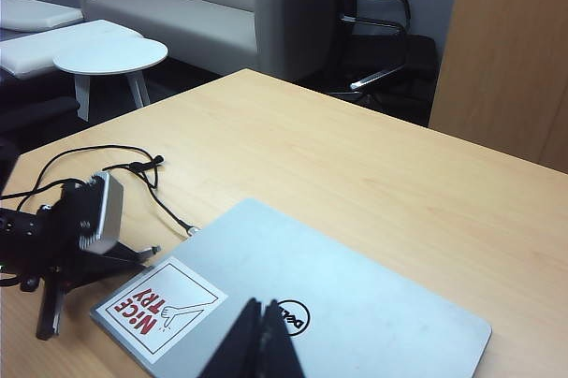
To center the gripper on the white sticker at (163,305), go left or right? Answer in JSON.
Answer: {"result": "left"}
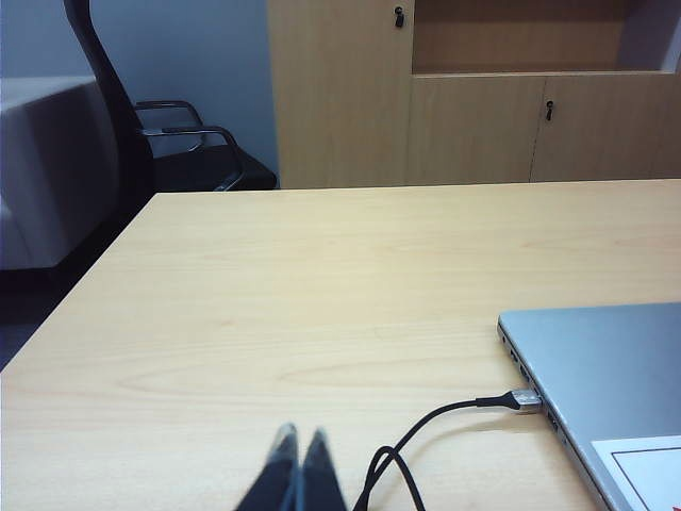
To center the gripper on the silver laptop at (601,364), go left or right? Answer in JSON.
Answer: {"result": "right"}
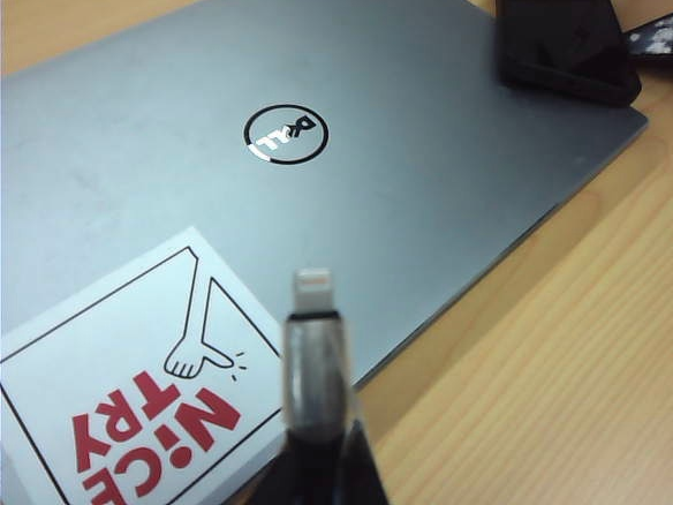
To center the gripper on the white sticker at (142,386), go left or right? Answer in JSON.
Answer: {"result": "left"}
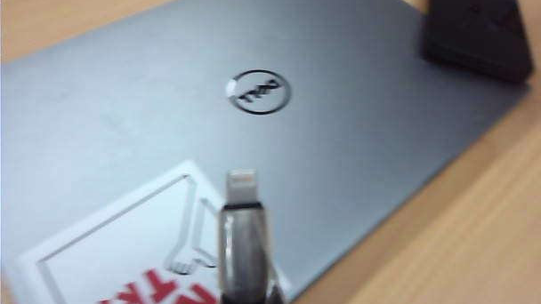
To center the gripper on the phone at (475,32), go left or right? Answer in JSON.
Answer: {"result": "right"}
